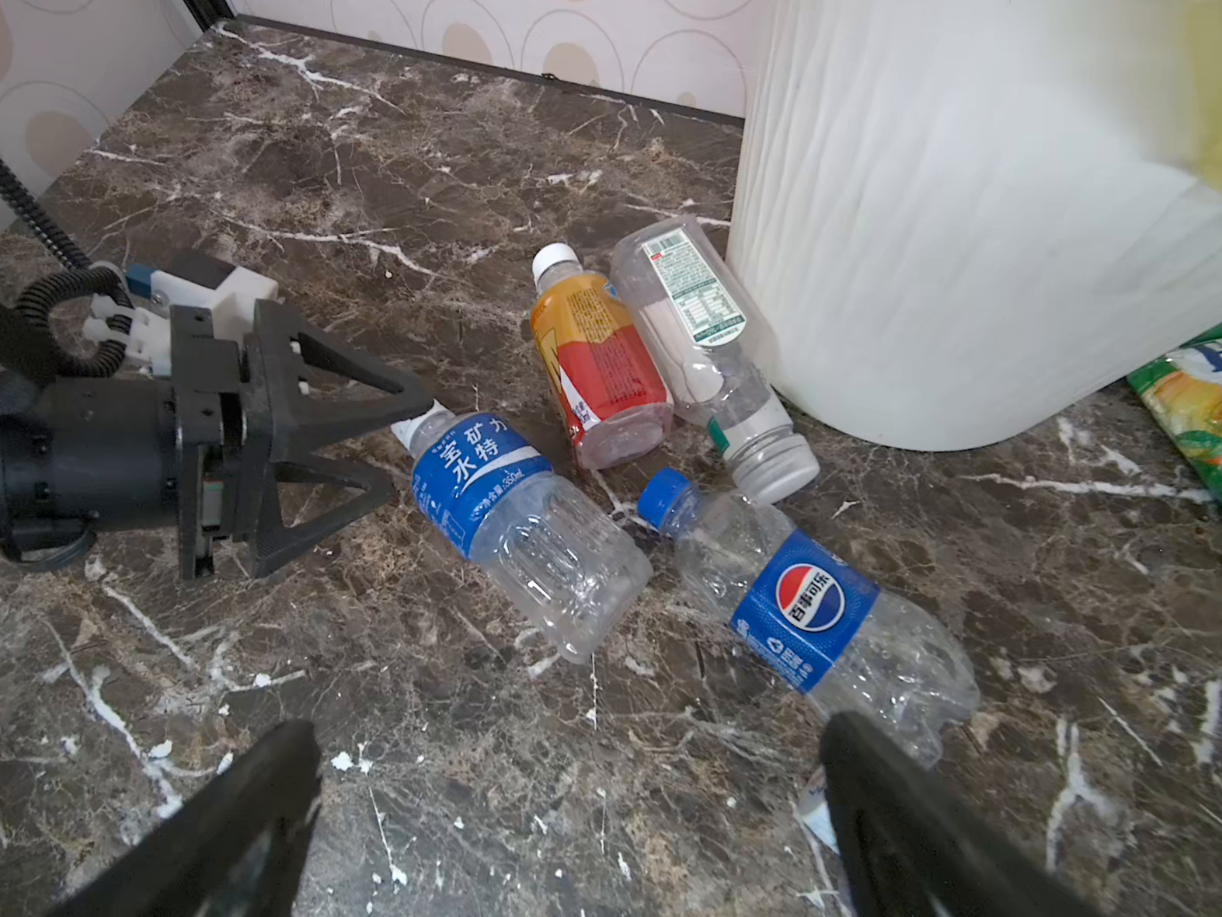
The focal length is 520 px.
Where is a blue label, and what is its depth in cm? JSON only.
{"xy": [806, 604], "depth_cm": 22.0}
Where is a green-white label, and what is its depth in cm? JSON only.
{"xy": [713, 319], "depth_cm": 27.8}
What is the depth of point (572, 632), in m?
0.232
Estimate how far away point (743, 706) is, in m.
0.259
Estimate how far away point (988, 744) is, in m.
0.243
